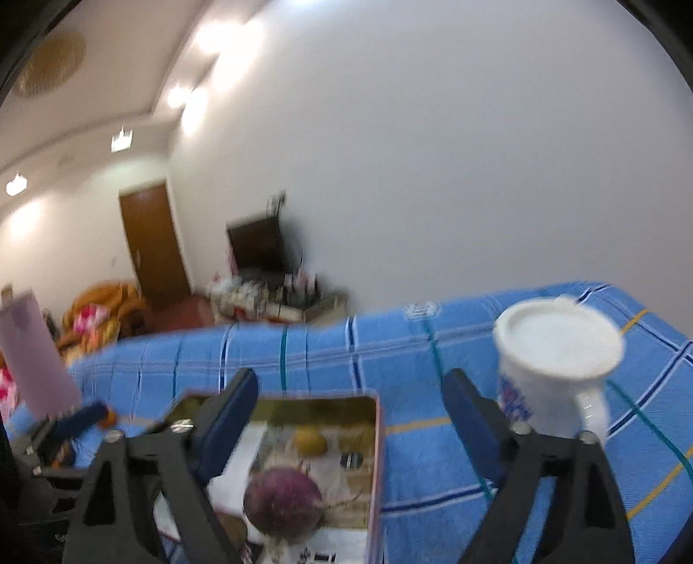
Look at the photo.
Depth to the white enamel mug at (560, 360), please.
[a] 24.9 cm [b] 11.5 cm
[b]
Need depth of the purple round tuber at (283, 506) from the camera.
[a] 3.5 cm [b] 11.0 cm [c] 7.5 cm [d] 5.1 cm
[b]
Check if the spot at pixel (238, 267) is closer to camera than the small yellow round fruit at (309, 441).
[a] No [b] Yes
[a]
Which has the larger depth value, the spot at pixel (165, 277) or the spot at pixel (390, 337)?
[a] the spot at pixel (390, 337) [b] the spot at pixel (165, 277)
[b]
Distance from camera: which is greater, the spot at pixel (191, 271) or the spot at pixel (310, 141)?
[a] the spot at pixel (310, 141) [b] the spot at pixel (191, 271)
[b]
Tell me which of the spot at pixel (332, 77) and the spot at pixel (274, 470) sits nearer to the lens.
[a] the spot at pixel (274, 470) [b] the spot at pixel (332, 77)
[a]
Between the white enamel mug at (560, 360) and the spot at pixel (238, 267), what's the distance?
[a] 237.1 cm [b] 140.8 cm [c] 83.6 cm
[a]
